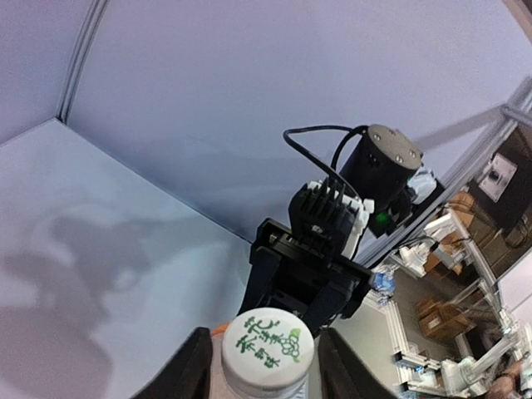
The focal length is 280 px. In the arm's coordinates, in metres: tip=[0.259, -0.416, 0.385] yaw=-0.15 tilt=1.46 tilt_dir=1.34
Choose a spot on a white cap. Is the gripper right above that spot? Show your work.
White cap: pixel (267, 344)
Where the gripper would land: (264, 341)
Offset right in the picture ≈ -0.008 m
Offset up in the picture ≈ -0.009 m
Picture right, in the arm's axes = (cos(yaw), sin(yaw)) = (cos(-0.15), sin(-0.15)) = (0.989, -0.149)
Picture up, in the arm's axes = (-sin(yaw), cos(yaw)) = (0.149, 0.989)
Move = offset right × picture right + offset up × picture up = -0.008 × (0.989, -0.149) + (-0.009) × (0.149, 0.989) = (-0.009, -0.008) m
Target = tip + move = (0.259, -0.416) + (-0.009, -0.008) = (0.250, -0.424) m
Distance to move = √((-0.009)² + (-0.008)²) = 0.012 m
Lined up (within 0.02 m)? 0.012 < 0.02, so yes
